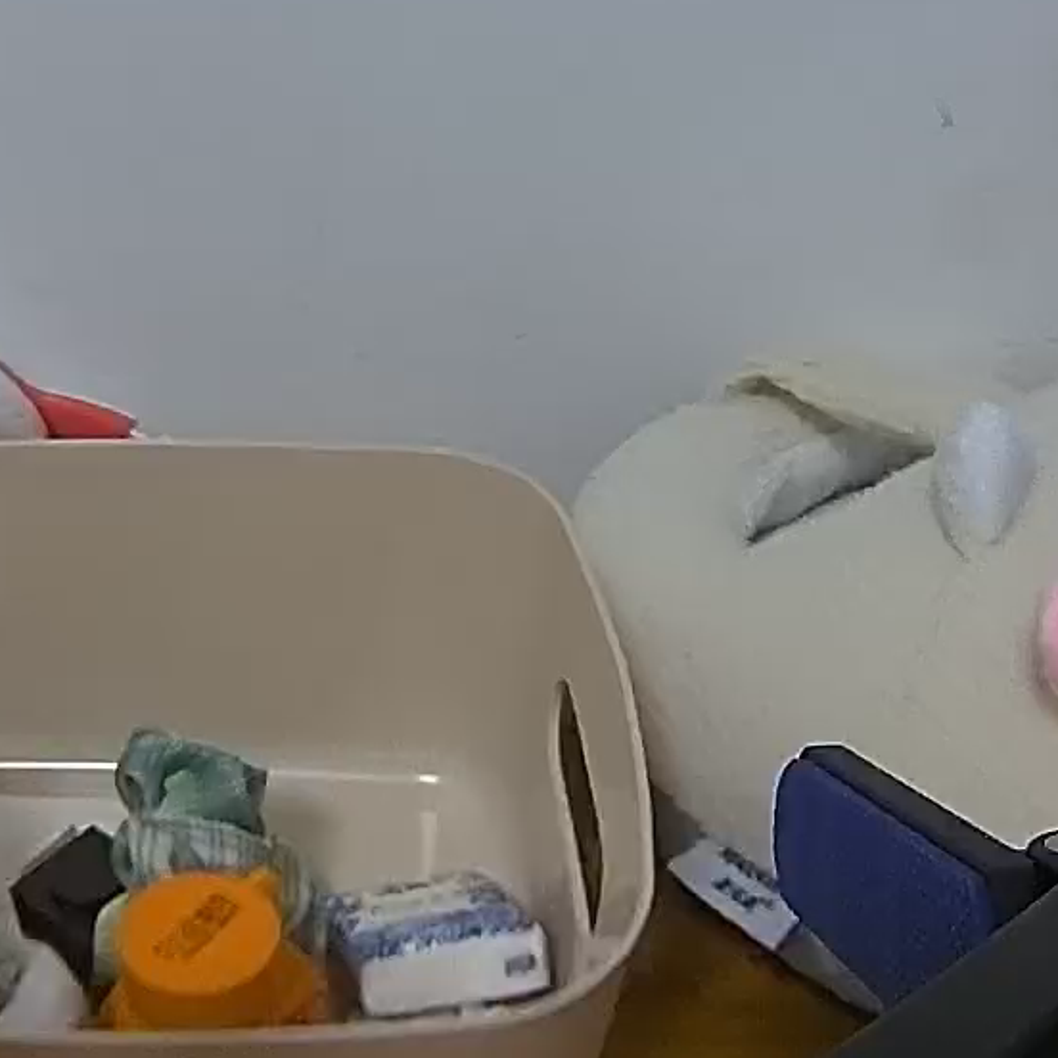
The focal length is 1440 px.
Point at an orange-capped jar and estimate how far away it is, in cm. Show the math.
Pixel: (202, 936)
Edges: (109, 956), (299, 948)
Span in the image = √((299 − 109)² + (956 − 948)²) = 190 px
True span ≈ 4.0 cm
Distance from the camera = focal length × true span / span in the image = 1440 × 4.0 / 190 = 30.3 cm
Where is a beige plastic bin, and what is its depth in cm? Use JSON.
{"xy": [58, 543], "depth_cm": 41.6}
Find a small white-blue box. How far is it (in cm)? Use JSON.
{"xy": [441, 936], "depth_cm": 33.6}
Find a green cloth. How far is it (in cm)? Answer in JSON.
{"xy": [183, 782], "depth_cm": 36.3}
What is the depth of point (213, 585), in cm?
42.0
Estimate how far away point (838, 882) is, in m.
0.117
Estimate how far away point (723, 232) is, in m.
0.525
